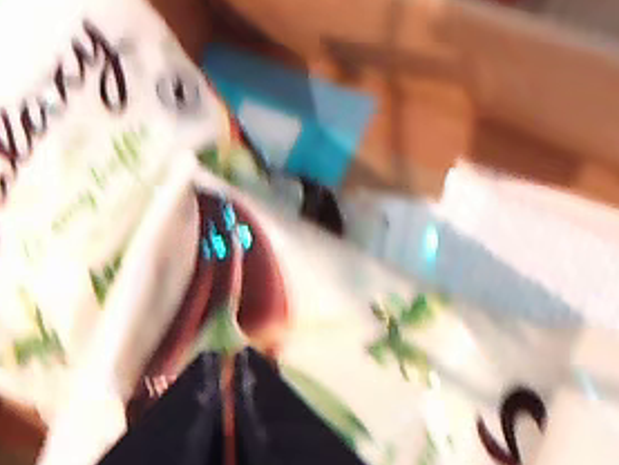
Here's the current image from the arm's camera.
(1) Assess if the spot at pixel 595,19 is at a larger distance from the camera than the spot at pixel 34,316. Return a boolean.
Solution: True
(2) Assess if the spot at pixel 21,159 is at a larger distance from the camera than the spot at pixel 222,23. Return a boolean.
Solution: False
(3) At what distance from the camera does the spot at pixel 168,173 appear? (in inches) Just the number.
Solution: 10.2
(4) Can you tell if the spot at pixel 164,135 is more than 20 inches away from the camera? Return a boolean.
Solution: False
